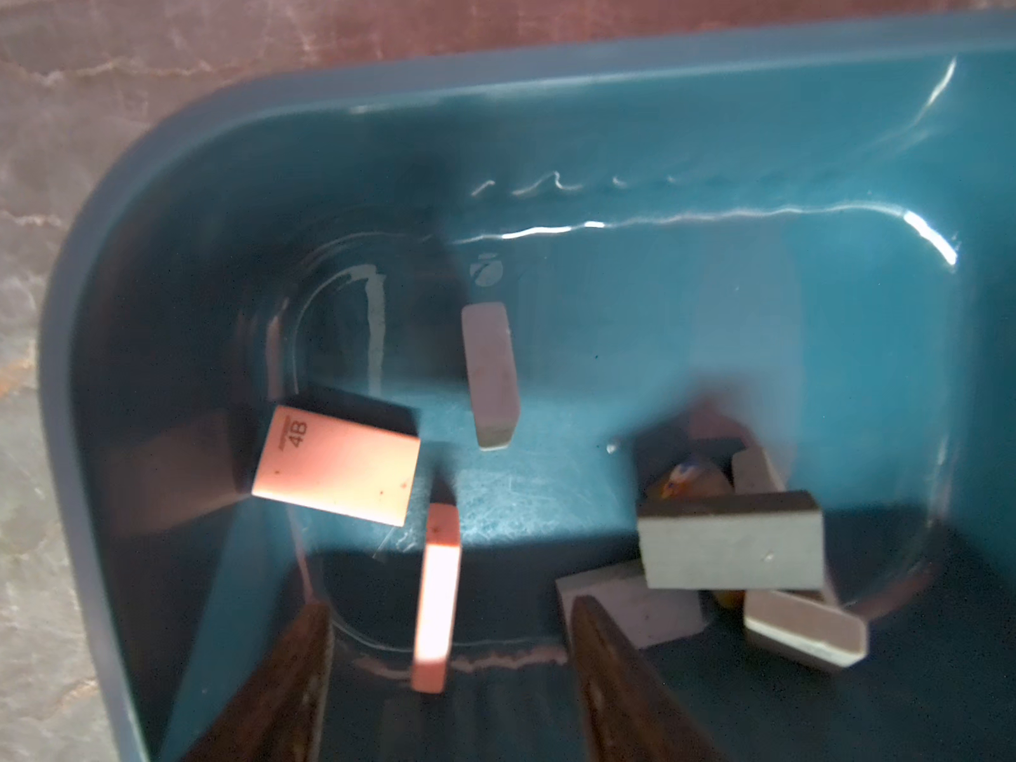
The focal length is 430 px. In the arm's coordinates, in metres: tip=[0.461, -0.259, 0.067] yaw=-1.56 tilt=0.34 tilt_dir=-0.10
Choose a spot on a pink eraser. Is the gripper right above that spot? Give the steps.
Pink eraser: pixel (440, 562)
Spot straight below the gripper: (447, 560)
Gap right in the picture ≈ -0.002 m
Gap up in the picture ≈ -0.001 m
Picture right, in the arm's axes = (cos(yaw), sin(yaw)) = (cos(-1.56), sin(-1.56)) = (0.011, -1.000)
Picture up, in the arm's axes = (-sin(yaw), cos(yaw)) = (1.000, 0.011)
Move = gap right · picture right + gap up · picture up = -0.002 · (0.011, -1.000) + (-0.001) · (1.000, 0.011) = (-0.001, 0.002) m
Target = tip + move = (0.461, -0.259) + (-0.001, 0.002) = (0.460, -0.257) m
Distance to move = √((-0.001)² + 0.002²) = 0.002 m
Lined up (within 0.02 m)? 0.002 < 0.02, so yes
